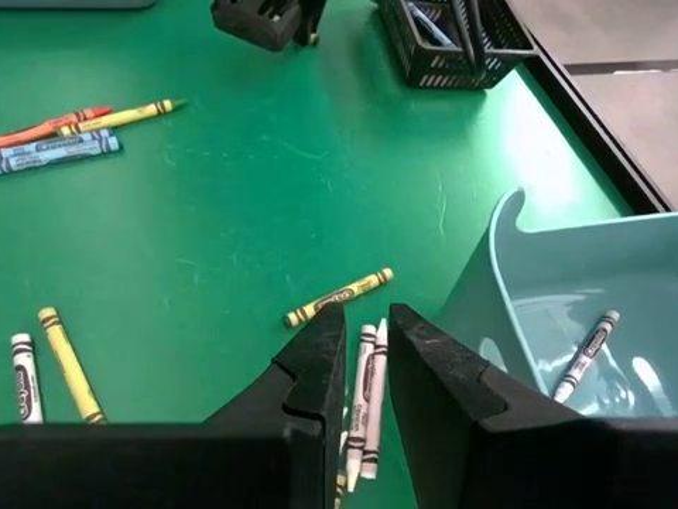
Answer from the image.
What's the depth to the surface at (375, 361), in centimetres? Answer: Roughly 27.4 centimetres from the viewpoint.
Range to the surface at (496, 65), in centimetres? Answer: That's 39.6 centimetres.
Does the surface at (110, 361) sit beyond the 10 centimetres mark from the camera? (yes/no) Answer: yes
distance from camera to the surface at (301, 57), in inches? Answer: It's about 16.0 inches away.
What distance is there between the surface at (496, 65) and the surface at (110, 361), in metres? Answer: Best guess: 0.372 metres.
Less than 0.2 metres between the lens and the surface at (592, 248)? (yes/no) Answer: no
